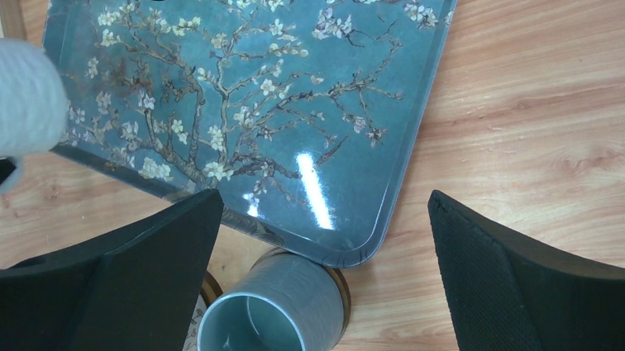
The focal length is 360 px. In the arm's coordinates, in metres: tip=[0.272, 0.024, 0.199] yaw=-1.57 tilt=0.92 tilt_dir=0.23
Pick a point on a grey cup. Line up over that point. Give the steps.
Grey cup: pixel (264, 315)
Spot straight below the gripper: (386, 176)
Gap right in the image ≈ -0.116 m
Gap up in the image ≈ -0.135 m
Image right, in the arm's axes = (cos(yaw), sin(yaw)) = (cos(-1.57), sin(-1.57)) = (0.001, -1.000)
Image up, in the arm's axes = (-sin(yaw), cos(yaw)) = (1.000, 0.001)
Move = gap right × image right + gap up × image up = -0.116 × (0.001, -1.000) + (-0.135) × (1.000, 0.001) = (-0.135, 0.116) m
Target = tip + move = (0.272, 0.024) + (-0.135, 0.116) = (0.137, 0.140) m
Length of the move = √((-0.135)² + 0.116²) = 0.178 m
Lined up before moving (within 0.02 m)? 0.178 ≥ 0.02, so no
